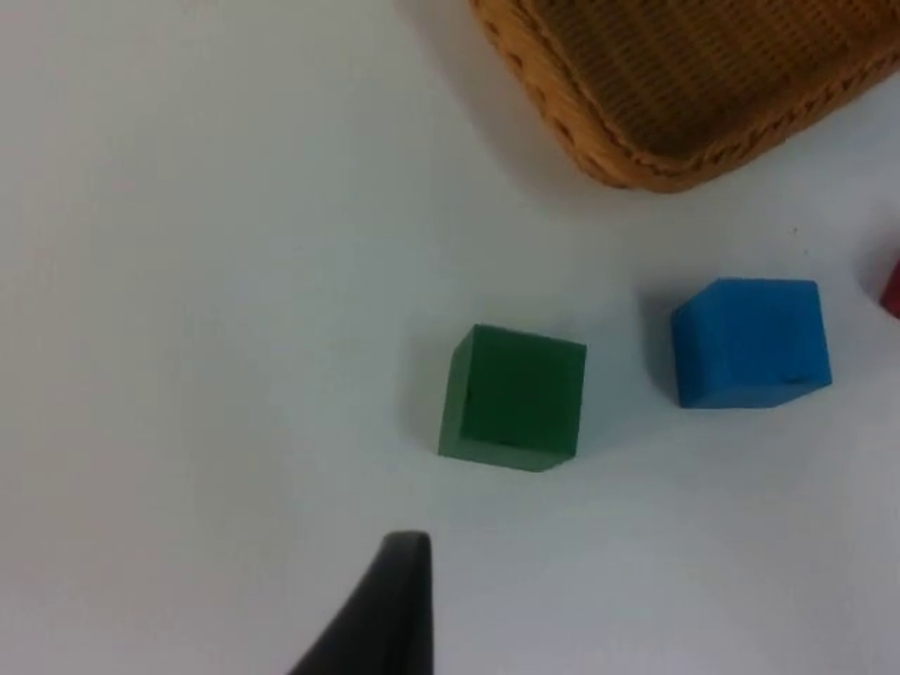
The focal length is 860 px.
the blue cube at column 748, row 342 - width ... 7cm
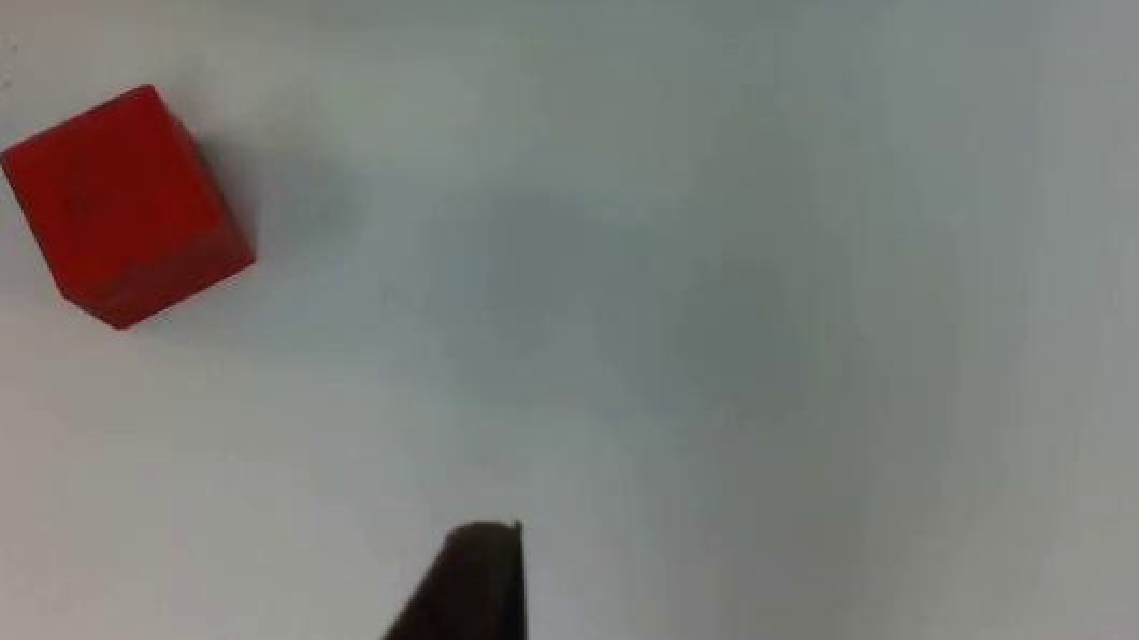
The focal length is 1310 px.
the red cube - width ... 5cm
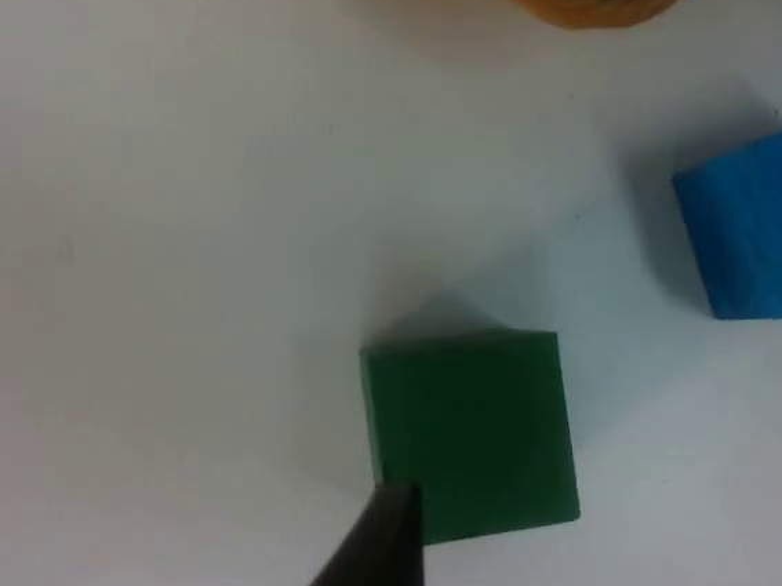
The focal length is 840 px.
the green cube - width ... 5cm
